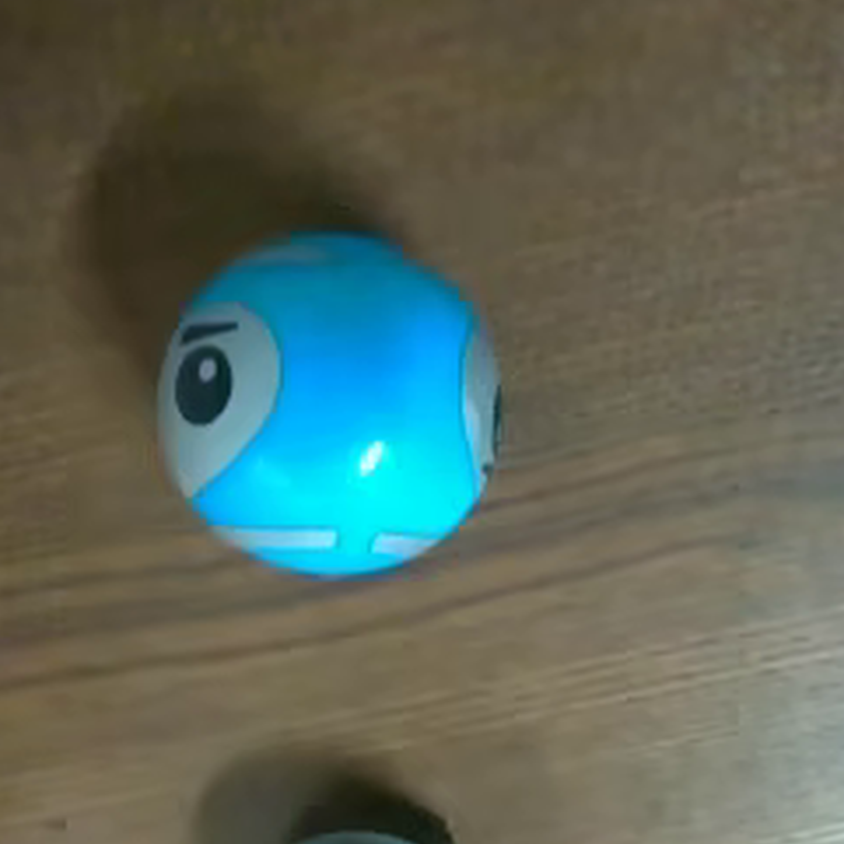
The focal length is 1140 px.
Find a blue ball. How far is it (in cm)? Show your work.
Pixel: (330, 372)
Endpoints: (159, 404), (495, 404)
Apparent span = 495 − 159 = 336 px
Actual span ≈ 5.6 cm
Depth = focal length × actual span / apparent span = 1140 × 5.6 / 336 = 19.0 cm
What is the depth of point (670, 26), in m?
0.219
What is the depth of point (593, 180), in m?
0.226
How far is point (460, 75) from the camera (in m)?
0.221
